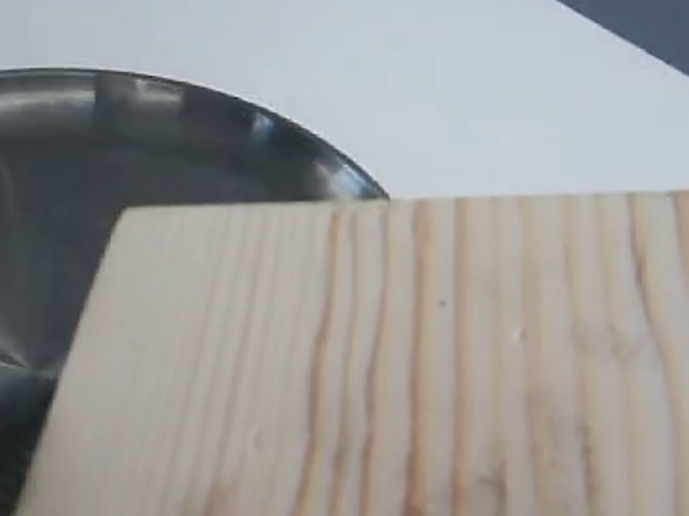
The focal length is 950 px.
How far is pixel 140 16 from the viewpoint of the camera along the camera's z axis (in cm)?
44.5

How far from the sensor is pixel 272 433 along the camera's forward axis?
0.09 m

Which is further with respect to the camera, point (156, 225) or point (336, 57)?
point (336, 57)

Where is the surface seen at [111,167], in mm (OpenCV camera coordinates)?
(-86, -34, 360)

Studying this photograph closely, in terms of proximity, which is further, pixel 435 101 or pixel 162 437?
pixel 435 101

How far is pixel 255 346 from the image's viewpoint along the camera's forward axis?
98 millimetres

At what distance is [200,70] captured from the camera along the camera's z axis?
42.2 centimetres

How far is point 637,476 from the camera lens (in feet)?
0.27

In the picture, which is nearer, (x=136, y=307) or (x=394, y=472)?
(x=394, y=472)

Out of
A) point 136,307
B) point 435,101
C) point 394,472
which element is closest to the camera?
point 394,472

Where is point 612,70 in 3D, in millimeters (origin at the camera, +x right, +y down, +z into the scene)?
(129, -91, 454)

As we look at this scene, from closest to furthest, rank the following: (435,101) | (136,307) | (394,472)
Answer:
(394,472)
(136,307)
(435,101)

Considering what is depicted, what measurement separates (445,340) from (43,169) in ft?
0.95

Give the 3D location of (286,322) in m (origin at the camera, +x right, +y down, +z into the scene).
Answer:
(-0.006, 0.007, 0.099)

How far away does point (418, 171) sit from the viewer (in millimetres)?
390

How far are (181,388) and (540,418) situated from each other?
0.04m

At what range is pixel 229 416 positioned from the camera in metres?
0.09

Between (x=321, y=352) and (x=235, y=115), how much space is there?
0.954 ft

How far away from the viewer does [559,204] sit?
0.10m

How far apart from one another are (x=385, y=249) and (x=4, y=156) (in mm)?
285

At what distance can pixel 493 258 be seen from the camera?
0.10m

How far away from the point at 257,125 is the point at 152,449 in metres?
0.29
